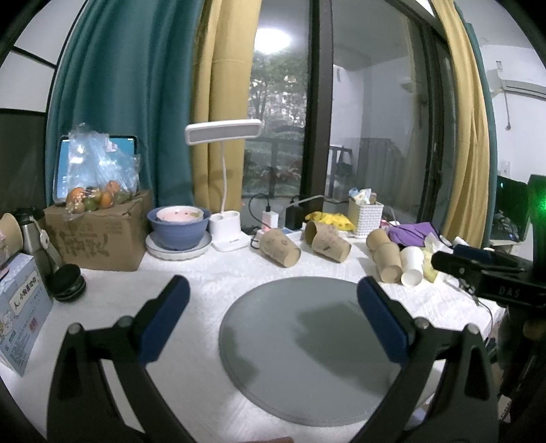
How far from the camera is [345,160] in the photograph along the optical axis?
2.669ft

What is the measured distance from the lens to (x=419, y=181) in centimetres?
109.2

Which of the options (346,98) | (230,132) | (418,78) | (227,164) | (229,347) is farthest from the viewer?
(418,78)

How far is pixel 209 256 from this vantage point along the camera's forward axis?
49.1 cm

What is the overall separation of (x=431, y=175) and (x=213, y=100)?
4.134 feet

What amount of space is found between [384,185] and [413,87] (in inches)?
26.53

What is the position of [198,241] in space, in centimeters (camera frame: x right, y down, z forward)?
(-18.6, 5.0, 50.2)

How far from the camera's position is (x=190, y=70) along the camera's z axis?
1.267ft

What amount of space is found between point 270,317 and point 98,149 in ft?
1.794

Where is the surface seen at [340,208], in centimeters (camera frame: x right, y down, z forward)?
(26.8, -5.2, 79.9)

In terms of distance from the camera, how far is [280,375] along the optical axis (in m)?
0.206

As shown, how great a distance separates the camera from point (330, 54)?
578 millimetres

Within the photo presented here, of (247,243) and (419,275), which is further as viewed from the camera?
(247,243)

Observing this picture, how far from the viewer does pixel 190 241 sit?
0.474 m

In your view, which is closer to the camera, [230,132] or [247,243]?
[230,132]

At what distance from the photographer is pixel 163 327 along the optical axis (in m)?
0.077

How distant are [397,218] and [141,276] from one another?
1.278m

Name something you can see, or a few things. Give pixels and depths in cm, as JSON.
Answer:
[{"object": "mat", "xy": [300, 358], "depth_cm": 23.4}]
